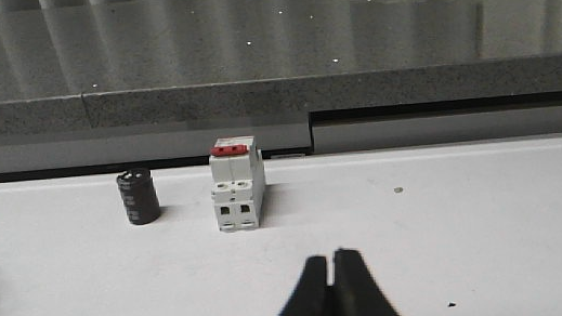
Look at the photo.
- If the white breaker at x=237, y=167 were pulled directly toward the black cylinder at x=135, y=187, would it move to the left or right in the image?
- Left
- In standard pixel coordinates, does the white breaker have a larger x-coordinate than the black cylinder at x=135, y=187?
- Yes
